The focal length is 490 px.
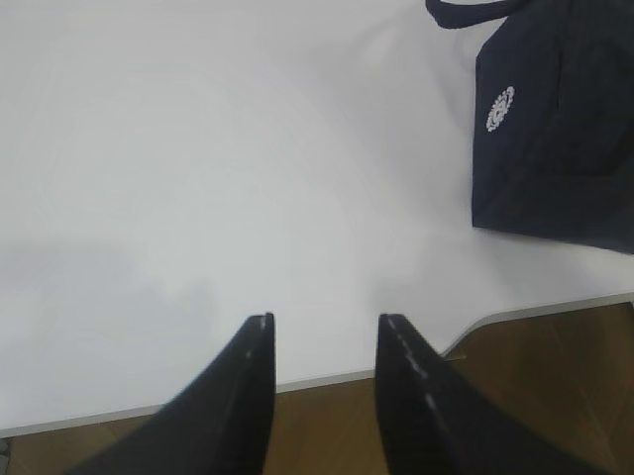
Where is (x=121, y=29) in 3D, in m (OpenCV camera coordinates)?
(-0.229, -0.225, 0.575)

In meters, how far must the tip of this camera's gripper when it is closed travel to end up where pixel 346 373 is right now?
0.23

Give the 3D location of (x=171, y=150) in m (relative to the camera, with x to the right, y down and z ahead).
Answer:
(-0.137, -0.066, 0.460)

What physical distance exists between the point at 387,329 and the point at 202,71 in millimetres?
478

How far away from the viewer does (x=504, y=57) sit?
0.37 metres

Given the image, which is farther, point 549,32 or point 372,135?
point 372,135

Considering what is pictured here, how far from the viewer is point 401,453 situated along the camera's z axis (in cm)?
9.3

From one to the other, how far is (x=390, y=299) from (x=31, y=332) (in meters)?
0.27

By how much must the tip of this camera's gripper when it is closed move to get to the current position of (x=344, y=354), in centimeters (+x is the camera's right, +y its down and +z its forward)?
(1.6, 5.8, 22.1)

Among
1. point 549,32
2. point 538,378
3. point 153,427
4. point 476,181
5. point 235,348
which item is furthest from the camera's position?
point 538,378

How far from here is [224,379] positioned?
0.09m

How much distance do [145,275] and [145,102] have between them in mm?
205

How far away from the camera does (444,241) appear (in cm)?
38.7

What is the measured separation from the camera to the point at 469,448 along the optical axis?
0.217 feet

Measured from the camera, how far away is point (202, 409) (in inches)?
3.02

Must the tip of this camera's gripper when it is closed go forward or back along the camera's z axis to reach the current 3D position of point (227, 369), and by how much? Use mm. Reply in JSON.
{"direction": "back", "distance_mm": 31}

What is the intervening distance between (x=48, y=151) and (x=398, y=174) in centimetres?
33.0

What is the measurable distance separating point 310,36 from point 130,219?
289 millimetres

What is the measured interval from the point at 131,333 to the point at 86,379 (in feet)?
0.13

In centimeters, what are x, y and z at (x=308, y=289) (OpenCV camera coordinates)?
(-0.6, 5.2, 37.1)

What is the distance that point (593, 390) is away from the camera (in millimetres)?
1001

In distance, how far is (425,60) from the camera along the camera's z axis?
0.51 m

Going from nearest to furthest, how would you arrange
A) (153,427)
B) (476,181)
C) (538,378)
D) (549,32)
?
(153,427), (549,32), (476,181), (538,378)

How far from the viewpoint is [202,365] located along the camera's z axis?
0.34 metres

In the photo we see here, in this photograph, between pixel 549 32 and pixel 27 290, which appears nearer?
pixel 549 32

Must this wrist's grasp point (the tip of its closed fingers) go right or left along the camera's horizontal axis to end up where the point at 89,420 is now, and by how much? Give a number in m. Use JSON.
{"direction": "left", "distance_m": 0.154}
